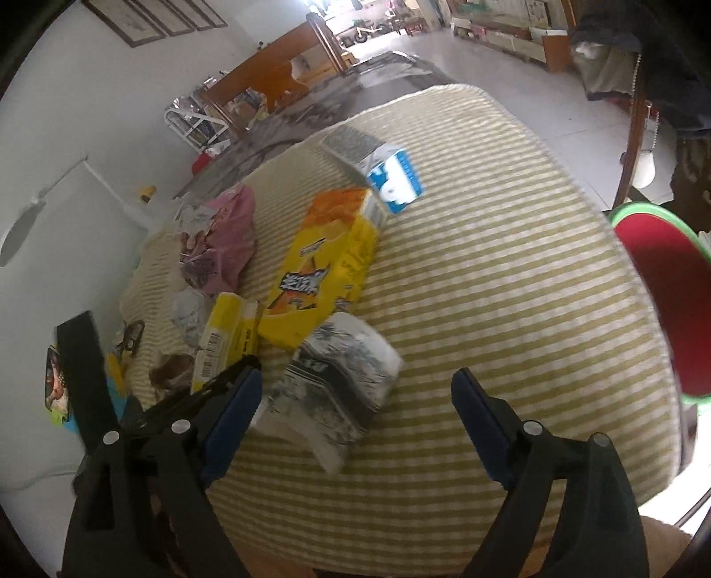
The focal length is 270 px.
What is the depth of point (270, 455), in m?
0.183
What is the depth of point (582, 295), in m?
0.126
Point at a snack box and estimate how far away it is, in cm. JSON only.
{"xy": [324, 266], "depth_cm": 18.9}
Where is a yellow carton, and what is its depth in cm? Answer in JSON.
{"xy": [226, 337], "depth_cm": 20.4}
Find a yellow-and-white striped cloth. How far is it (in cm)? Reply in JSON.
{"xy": [510, 276], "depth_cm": 15.7}
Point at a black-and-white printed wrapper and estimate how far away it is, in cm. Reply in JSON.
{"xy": [342, 378], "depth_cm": 13.8}
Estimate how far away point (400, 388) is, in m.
0.163
